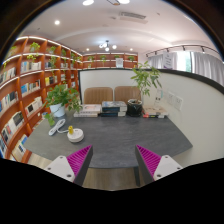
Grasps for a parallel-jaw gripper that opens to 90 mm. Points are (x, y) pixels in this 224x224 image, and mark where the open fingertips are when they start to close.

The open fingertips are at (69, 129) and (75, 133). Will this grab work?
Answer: Yes

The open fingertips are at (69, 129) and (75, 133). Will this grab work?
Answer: Yes

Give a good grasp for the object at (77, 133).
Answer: [[66, 134], [74, 128]]

